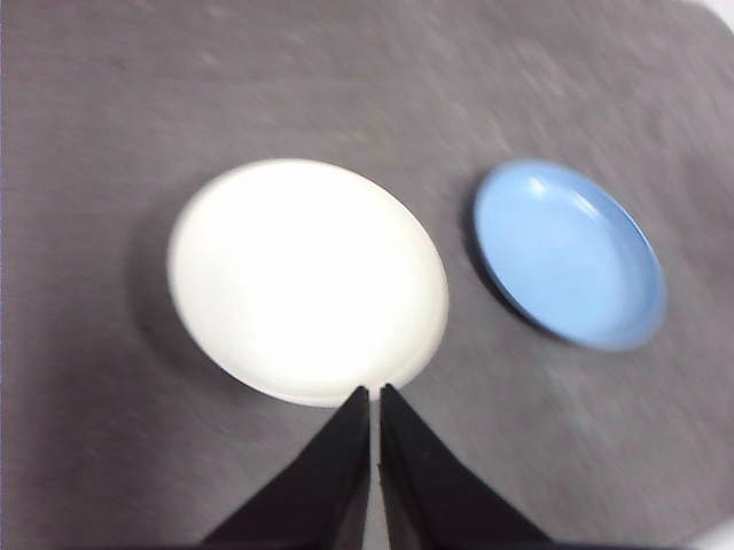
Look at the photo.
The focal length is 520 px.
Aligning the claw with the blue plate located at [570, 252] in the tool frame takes 19.1 centimeters right and 8.8 centimeters down.
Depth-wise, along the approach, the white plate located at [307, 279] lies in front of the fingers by 27.0 centimeters.
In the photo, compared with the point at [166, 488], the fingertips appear higher.
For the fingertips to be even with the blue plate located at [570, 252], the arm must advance 38.4 centimeters.
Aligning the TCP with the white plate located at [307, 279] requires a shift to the left.
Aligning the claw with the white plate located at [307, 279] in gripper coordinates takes 5.3 centimeters left and 7.2 centimeters down.
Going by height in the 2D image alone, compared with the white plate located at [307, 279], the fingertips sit lower.
